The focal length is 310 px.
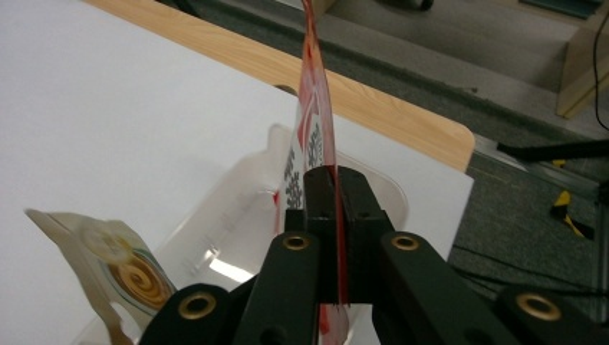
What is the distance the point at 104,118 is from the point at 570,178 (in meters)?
1.36

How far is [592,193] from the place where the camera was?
3.419 ft

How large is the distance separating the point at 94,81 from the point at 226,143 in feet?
0.68

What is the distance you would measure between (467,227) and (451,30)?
3.377 ft

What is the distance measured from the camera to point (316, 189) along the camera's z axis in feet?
0.31

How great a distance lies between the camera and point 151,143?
13.66 inches

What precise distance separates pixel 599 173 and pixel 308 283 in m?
1.46

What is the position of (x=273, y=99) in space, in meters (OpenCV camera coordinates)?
(-0.037, -0.089, 0.387)

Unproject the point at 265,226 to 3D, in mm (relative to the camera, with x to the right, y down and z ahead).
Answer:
(-37, 51, 296)

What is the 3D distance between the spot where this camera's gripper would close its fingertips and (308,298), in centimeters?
6.0

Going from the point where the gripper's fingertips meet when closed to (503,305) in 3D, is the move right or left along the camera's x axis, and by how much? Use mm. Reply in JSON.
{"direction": "right", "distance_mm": 26}

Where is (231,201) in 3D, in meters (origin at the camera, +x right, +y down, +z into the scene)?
(-0.067, 0.028, 0.291)

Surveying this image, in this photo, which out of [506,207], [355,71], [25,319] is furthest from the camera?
[355,71]

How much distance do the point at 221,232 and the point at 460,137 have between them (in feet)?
1.00

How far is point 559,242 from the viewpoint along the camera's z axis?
3.184 feet

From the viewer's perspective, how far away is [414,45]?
1442 millimetres

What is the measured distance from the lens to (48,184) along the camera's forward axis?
12.41 inches

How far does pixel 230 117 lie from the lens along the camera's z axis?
14.59 inches

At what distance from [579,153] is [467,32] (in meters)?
0.82

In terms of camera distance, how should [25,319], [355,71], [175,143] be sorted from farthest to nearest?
[355,71], [175,143], [25,319]

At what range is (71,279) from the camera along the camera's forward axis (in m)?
0.27

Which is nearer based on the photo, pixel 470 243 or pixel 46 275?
pixel 46 275

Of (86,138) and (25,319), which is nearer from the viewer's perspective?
(25,319)

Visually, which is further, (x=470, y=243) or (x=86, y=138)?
(x=470, y=243)

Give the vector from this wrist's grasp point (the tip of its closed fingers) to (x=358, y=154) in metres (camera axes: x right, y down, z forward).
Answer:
(0.051, -0.026, 0.232)

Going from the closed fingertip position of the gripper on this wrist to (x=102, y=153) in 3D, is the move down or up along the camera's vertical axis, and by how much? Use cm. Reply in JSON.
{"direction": "up", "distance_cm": 2.7}

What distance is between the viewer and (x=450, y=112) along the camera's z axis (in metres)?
1.22
